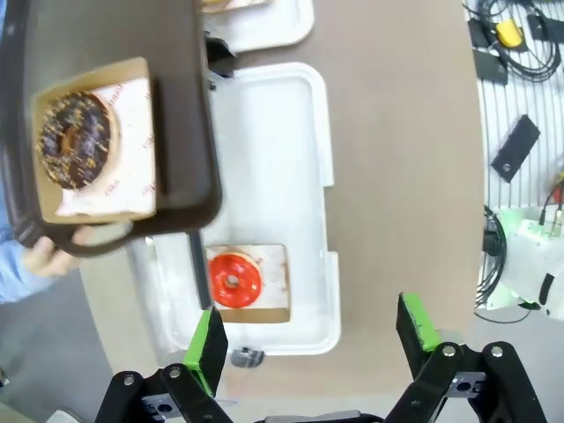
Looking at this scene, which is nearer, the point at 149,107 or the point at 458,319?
the point at 149,107

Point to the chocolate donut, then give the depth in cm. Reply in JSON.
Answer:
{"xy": [75, 141], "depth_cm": 23.6}

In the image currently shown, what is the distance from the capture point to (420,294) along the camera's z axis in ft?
1.605

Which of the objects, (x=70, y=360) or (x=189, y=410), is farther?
(x=70, y=360)

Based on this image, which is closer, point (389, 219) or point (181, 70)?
point (181, 70)

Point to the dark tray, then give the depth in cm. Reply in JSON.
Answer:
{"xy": [177, 106], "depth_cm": 24.3}

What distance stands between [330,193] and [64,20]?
432 millimetres

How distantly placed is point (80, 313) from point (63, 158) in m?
1.915

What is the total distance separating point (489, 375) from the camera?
0.084 meters

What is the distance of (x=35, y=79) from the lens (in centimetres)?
27.1

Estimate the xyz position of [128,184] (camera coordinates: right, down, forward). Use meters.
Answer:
(-0.125, -0.026, 0.240)

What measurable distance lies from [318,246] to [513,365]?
1.334 ft

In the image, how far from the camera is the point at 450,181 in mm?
447

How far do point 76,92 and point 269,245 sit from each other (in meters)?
0.341

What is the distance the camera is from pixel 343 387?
541mm

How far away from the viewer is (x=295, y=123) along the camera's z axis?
1.481 feet

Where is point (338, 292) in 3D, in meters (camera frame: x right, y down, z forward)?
(0.088, 0.117, 0.476)

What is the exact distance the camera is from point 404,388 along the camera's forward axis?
53.3 cm

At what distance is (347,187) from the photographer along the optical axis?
1.532ft
